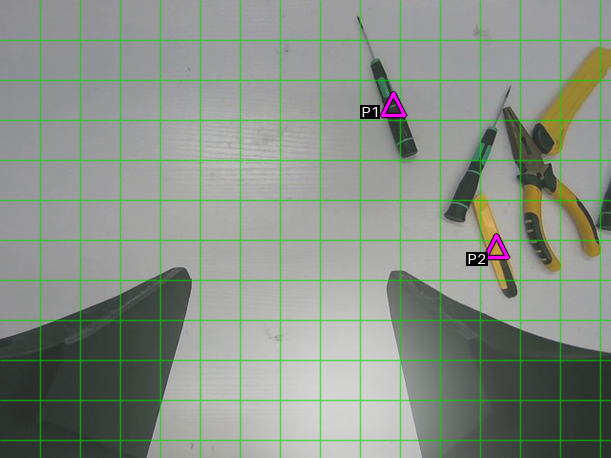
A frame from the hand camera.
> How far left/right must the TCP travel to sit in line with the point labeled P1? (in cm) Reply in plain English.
The left/right displacement of the point labeled P1 relative to the tool tip is 9.0 cm right.
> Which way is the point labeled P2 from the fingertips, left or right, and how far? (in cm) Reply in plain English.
Relative to the jaws, the side-to-side position of the point labeled P2 is 18.8 cm right.
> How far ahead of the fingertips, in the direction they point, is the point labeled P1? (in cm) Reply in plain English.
Ignoring sideways offset, the point labeled P1 is ahead of the fingertips along the approach axis by 23.3 cm.
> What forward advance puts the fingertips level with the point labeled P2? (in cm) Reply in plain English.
The remaining forward travel before the fingers are even with the point labeled P2 is 13.1 cm.
